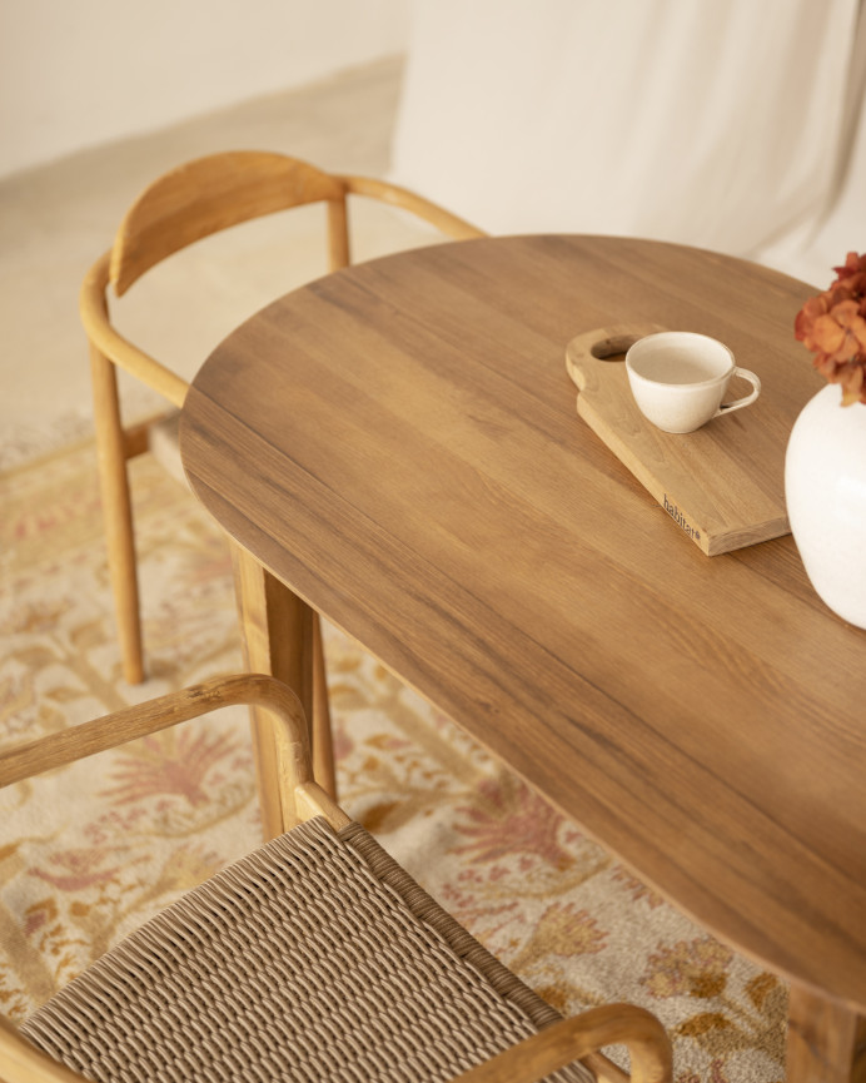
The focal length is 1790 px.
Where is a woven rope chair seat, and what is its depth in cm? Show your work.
Position in the image: (297, 978)
Opposite edges: (21, 1028), (557, 1013)
Apparent size = √((557 − 21)² + (1028 − 1013)²) = 536 px
True size ≈ 48.2 cm
Distance from the camera = focal length × true size ÷ apparent size = 1790 × 48.2 ÷ 536 = 161.0 cm
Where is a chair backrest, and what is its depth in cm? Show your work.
Position in the image: (247, 200)
Opposite edges: (124, 218), (479, 230)
Apparent size = √((479 − 124)² + (230 − 218)²) = 355 px
True size ≈ 44.1 cm
Distance from the camera = focal length × true size ÷ apparent size = 1790 × 44.1 ÷ 355 = 222.4 cm
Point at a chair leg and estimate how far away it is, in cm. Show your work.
Position in the image: (118, 513)
Opposite edges: (95, 348), (135, 684)
Apparent size = √((135 − 95)² + (684 − 348)²) = 338 px
True size ≈ 42.7 cm
Distance from the camera = focal length × true size ÷ apparent size = 1790 × 42.7 ÷ 338 = 226.1 cm
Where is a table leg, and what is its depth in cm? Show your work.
Position in the image: (292, 665)
Opposite edges: (244, 550), (289, 825)
Apparent size = √((289 − 244)² + (825 − 550)²) = 279 px
True size ≈ 29.8 cm
Distance from the camera = focal length × true size ÷ apparent size = 1790 × 29.8 ÷ 279 = 191.2 cm
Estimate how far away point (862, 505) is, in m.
1.539
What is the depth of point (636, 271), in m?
2.057
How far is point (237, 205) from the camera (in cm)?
224.1
